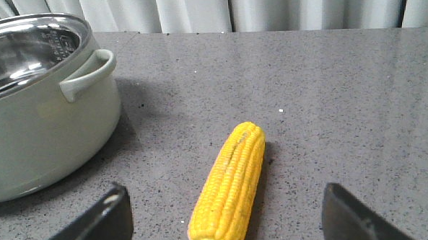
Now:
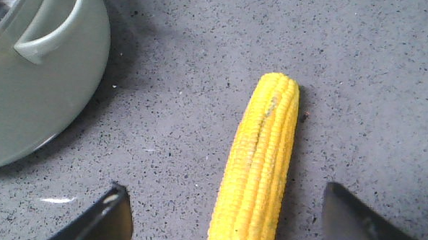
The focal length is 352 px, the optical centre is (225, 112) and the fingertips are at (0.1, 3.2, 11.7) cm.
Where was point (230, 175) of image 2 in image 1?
[209, 180]
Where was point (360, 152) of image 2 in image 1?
[316, 181]
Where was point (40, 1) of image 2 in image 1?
[82, 63]
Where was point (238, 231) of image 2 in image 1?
[214, 211]
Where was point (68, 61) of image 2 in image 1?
[91, 109]
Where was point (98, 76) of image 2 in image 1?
[107, 134]
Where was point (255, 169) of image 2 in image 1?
[229, 172]
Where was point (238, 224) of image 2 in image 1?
[214, 207]
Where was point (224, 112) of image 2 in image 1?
[207, 161]
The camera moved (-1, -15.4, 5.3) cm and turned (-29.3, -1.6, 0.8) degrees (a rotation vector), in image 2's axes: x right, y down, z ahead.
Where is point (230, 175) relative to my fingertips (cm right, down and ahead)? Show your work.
Match in image 1: (209, 180)
Lens distortion: small
With the camera's turn undone = (209, 180) rotated by (29.3, 1.6, -0.8) degrees = (218, -5)
Shift in y = -5 − 175 = -180 px
Pixels from centre = -5 − 112 = -117 px
Depth = (focal length × move down − pixels from centre × move ahead) ÷ shift = (352 × (-15.4) − (-117) × 5.3) ÷ (-180) = (-5420.8 − (-620.1)) ÷ (-180) = -4800.7 ÷ (-180) = 26.7 cm
Right of the camera = (x − centre x) × depth ÷ focal length = (230 − 225) × 26.7 ÷ 352 = 0.4 cm
Down from the camera = (y − centre y) × depth ÷ focal length = (175 − 112) × 26.7 ÷ 352 = 4.8 cm
Offset = (right, down, depth) − fingertips = (0.4, 4.8, 26.7) − (0.1, 3.2, 11.7) = (0.3, 1.6, 15.0) cm
Would closing now pinch that exact spot? no
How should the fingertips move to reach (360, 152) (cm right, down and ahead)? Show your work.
Match in image 1: (316, 181)
Lens distortion: small
With the camera's turn undone = (316, 181) rotated by (29.3, 1.6, -0.8) degrees = (330, -5)
Shift in y = -5 − 152 = -157 px
Pixels from centre = -5 − 112 = -117 px
Depth = (focal length × move down − pixels from centre × move ahead) ÷ shift = (352 × (-15.4) − (-117) × 5.3) ÷ (-157) = (-5420.8 − (-620.1)) ÷ (-157) = -4800.7 ÷ (-157) = 30.6 cm
Right of the camera = (x − centre x) × depth ÷ focal length = (360 − 225) × 30.6 ÷ 352 = 11.7 cm
Down from the camera = (y − centre y) × depth ÷ focal length = (152 − 112) × 30.6 ÷ 352 = 3.5 cm
Offset = (right, down, depth) − fingertips = (11.7, 3.5, 30.6) − (0.1, 3.2, 11.7) = (11.6, 0.3, 18.9) cm
Would closing now pinch that exact spot? no
